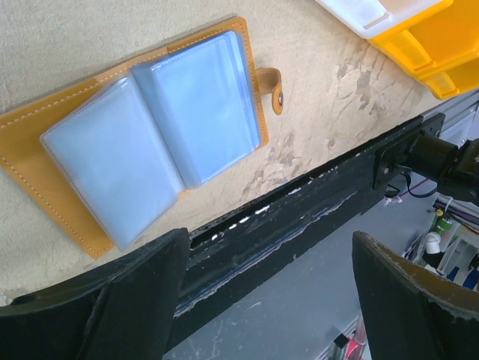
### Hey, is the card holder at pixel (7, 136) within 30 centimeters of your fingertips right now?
yep

